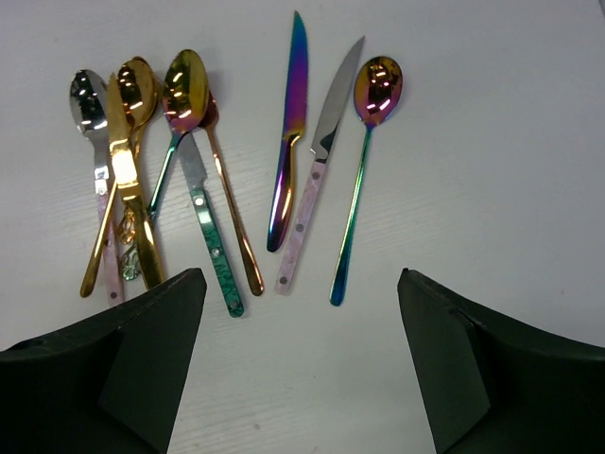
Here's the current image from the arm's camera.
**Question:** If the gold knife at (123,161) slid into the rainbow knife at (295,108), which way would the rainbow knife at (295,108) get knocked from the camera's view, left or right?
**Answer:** right

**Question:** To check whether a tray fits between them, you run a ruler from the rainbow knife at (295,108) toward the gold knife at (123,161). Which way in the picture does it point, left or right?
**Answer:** left

